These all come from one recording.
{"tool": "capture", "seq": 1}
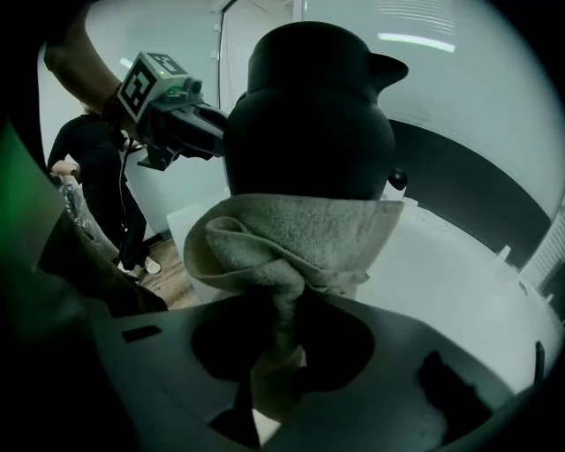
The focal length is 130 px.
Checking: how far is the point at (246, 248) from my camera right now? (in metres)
about 0.088 meters

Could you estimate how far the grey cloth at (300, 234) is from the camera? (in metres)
about 0.090 meters

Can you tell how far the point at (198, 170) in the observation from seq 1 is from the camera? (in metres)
about 1.339 meters

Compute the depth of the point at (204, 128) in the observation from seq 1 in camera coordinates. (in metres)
about 0.119 meters

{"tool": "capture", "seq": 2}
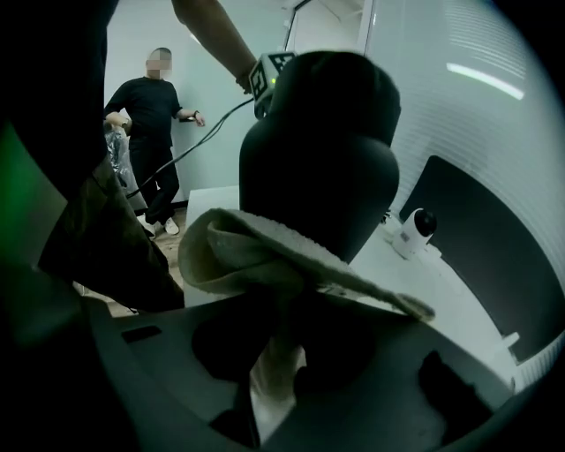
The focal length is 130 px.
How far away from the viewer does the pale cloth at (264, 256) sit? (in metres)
about 0.096 meters

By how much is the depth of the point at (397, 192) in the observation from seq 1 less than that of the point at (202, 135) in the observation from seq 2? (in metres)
0.917 meters

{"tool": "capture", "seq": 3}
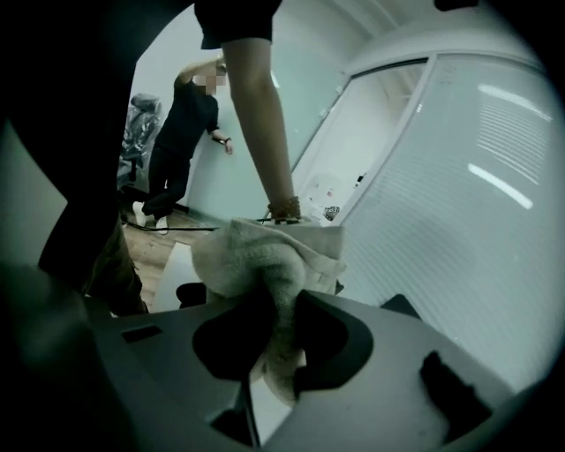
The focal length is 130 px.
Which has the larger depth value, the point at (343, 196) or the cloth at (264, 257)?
the point at (343, 196)

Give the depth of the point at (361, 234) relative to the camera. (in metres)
about 0.533 meters

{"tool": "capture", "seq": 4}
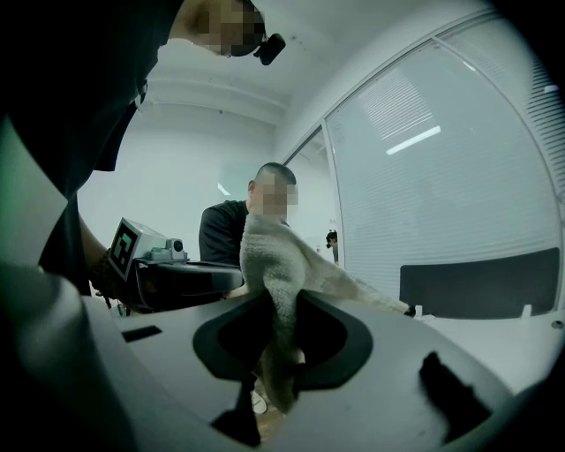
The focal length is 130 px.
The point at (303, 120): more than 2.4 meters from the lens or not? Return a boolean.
false

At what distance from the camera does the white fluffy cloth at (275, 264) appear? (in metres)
about 0.100 meters

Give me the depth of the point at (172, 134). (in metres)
about 1.609 meters

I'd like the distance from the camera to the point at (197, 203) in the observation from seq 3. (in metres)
about 1.676 meters

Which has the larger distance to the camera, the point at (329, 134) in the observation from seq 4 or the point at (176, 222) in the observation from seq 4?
the point at (176, 222) in the observation from seq 4

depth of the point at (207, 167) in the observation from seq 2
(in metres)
about 1.443 meters

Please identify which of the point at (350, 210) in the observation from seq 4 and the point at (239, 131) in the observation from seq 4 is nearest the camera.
the point at (350, 210) in the observation from seq 4

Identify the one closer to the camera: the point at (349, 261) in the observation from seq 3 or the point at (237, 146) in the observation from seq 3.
the point at (349, 261) in the observation from seq 3

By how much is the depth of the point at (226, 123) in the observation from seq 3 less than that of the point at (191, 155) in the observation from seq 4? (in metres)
0.530 meters

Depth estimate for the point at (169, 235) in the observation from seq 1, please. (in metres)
about 1.467 meters

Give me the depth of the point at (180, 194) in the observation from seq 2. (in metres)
about 1.535 meters

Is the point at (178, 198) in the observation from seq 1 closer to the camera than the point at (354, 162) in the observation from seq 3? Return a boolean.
true

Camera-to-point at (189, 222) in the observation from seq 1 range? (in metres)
about 0.259 meters

